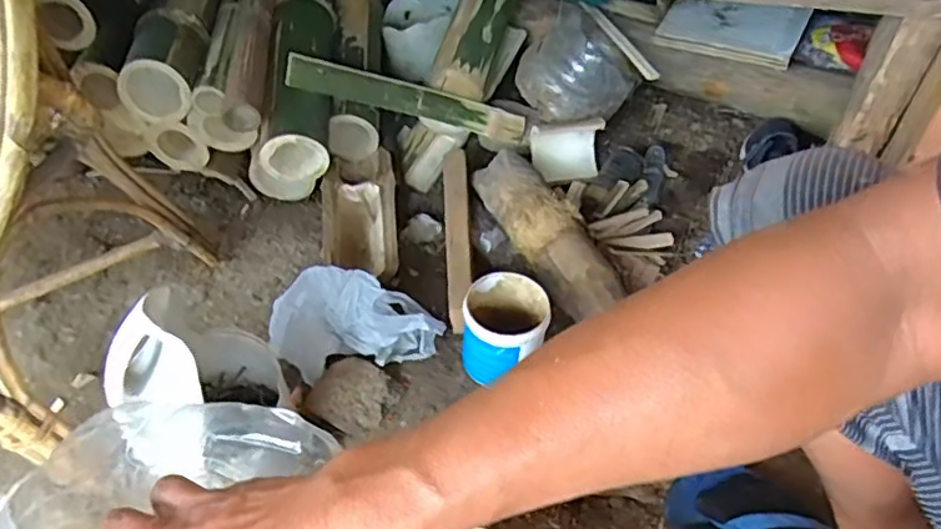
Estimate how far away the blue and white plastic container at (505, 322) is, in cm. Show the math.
Edges: (490, 272), (489, 384)
Physical span ≈ 12.9 cm
Span in pixels = √((490 − 489)² + (384 − 272)²) = 112 px
Focal length ≈ 690 px
Distance from the camera = focal length × physical span ÷ span in pixels = 690 × 12.9 ÷ 112 = 79.5 cm
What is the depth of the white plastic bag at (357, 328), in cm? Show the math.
Edges: (280, 357), (444, 322)
Physical span ≈ 19.7 cm
Span in pixels = √((444 − 280)² + (357 − 322)²) = 168 px
Distance from the camera = focal length × physical span ÷ span in pixels = 690 × 19.7 ÷ 168 = 80.9 cm
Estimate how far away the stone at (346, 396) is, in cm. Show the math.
Edges: (313, 384), (381, 421)
Physical span ≈ 8.8 cm
Span in pixels = √((381 − 313)² + (421 − 384)²) = 77 px
Distance from the camera = focal length × physical span ÷ span in pixels = 690 × 8.8 ÷ 77 = 78.9 cm
